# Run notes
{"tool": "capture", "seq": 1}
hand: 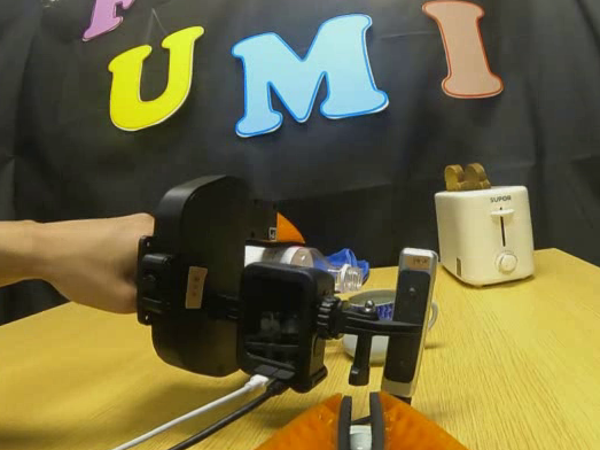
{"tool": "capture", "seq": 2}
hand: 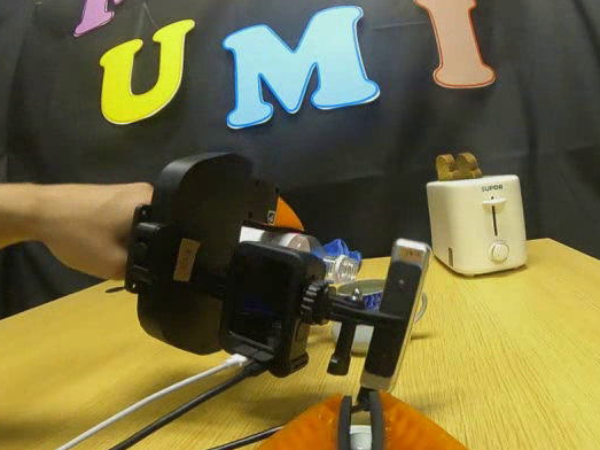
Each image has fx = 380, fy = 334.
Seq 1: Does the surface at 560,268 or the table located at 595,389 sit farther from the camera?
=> the surface at 560,268
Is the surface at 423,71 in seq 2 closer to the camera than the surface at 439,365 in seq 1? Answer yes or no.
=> no
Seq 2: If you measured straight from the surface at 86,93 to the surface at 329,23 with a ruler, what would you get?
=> approximately 710 mm
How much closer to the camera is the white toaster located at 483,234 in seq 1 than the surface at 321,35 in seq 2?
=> 268 mm
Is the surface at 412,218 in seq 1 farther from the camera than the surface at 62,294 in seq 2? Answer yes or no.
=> no
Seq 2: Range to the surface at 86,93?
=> approximately 881 mm
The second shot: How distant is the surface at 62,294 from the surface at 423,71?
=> approximately 1145 mm
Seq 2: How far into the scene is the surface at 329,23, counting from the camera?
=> approximately 754 mm
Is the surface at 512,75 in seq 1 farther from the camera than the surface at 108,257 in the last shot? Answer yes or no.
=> yes
